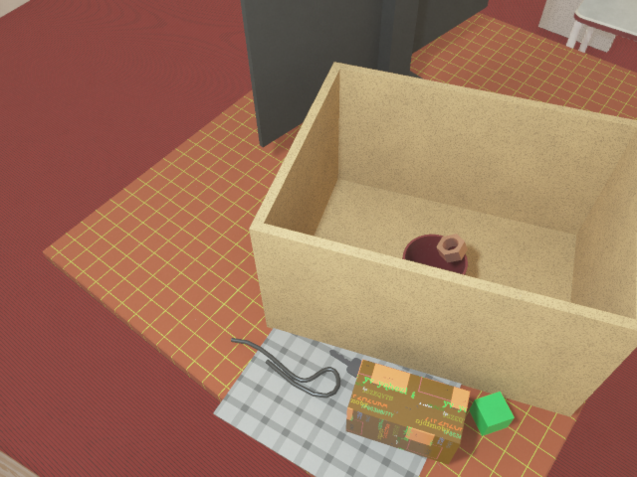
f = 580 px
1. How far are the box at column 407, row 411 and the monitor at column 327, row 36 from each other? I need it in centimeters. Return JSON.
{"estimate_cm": 52.2}
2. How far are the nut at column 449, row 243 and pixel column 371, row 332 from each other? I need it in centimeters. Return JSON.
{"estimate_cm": 16.5}
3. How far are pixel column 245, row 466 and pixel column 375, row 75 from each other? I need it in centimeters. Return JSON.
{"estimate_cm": 121.5}
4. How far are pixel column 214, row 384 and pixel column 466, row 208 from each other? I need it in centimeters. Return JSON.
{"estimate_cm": 46.3}
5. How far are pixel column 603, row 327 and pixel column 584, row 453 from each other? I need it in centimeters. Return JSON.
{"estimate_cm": 125.8}
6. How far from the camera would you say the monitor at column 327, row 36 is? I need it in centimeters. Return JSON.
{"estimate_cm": 82.7}
